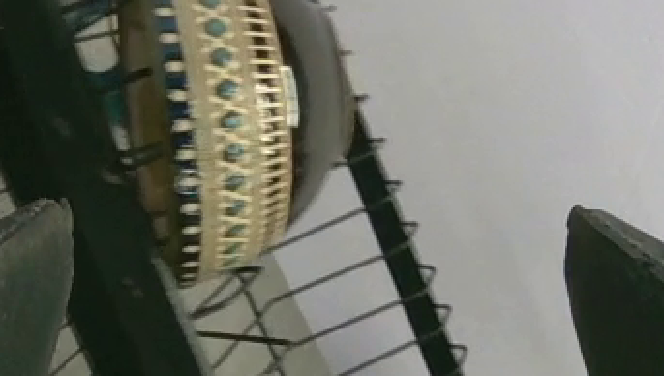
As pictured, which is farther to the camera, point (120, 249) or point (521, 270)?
point (521, 270)

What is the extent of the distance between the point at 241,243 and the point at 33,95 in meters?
0.07

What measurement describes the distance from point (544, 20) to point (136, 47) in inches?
20.96

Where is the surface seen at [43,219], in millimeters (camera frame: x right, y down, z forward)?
(-46, 5, 135)

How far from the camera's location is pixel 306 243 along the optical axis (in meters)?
0.83

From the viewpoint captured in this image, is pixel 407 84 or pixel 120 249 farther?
pixel 407 84

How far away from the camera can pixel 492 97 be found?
733 millimetres

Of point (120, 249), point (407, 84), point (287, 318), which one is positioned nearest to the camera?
point (120, 249)

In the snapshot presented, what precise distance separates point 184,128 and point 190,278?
4.9 centimetres

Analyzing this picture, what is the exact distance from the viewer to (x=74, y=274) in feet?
1.65

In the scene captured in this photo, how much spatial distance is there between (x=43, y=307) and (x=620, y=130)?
655mm

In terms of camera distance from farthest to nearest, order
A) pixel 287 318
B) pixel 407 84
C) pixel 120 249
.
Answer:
pixel 287 318, pixel 407 84, pixel 120 249

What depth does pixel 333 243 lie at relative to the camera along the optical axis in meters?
0.83

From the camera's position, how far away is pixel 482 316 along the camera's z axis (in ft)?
2.70

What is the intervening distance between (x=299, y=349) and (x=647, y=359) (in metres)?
0.71

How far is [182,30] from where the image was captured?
8.38 inches

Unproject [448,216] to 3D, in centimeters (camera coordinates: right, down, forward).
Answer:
(10.8, 2.5, 78.8)

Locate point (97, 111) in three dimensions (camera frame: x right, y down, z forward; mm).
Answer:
(-63, -21, 223)

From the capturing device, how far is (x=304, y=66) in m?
0.24

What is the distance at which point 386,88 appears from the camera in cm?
75.2

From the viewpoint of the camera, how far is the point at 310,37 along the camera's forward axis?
242 mm

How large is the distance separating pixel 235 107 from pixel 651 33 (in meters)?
0.56
